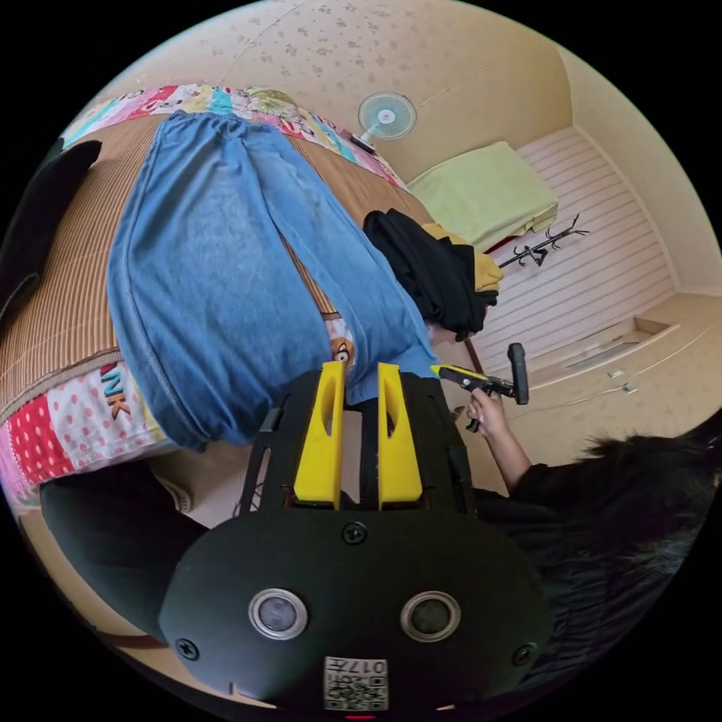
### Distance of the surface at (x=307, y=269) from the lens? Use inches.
11.6 inches

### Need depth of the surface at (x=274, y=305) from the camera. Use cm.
24.9 centimeters

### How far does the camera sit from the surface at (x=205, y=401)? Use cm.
18.8 centimeters

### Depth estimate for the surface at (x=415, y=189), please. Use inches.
67.0 inches

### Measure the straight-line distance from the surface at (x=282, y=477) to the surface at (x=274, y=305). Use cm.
23.6 centimeters

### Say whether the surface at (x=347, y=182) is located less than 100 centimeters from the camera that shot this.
yes

